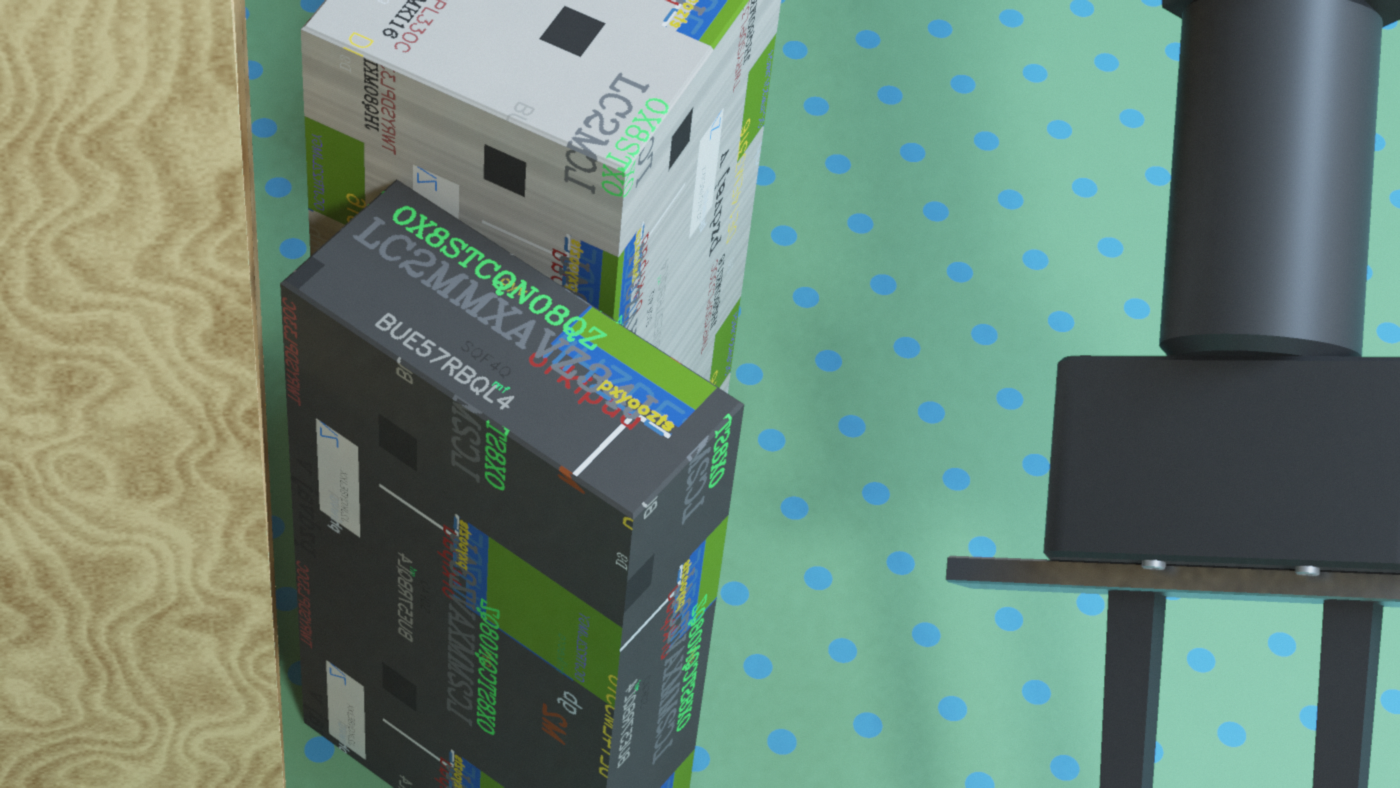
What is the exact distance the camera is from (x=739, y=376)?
0.88 metres

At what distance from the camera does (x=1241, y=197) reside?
0.66 m

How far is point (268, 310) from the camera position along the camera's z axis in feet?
2.89

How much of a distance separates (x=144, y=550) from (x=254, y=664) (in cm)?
4.4

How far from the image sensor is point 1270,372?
66.0 centimetres

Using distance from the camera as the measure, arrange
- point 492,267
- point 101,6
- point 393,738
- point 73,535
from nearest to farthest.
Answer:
point 101,6
point 73,535
point 492,267
point 393,738

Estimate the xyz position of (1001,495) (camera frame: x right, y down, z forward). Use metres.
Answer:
(0.083, 0.028, 0.860)

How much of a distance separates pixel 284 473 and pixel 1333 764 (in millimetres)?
318

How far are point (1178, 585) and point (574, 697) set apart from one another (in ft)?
0.44

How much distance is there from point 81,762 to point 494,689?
0.13 metres

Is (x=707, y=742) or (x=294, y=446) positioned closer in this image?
(x=294, y=446)

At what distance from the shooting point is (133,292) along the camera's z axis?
0.50 metres

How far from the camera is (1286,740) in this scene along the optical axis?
820 millimetres

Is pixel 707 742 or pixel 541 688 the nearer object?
pixel 541 688

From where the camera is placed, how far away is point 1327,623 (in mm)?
655

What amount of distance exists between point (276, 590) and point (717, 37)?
238 mm

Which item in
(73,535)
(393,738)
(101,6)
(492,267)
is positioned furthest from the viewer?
(393,738)

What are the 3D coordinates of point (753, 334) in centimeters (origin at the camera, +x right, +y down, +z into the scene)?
(1.5, -1.7, 88.7)

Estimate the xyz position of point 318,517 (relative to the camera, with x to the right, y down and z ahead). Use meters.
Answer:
(-0.087, 0.028, 0.718)

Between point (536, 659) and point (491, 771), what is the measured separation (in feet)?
0.21

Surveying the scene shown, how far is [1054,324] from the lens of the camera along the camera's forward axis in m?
0.90

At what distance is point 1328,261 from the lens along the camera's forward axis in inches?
25.96
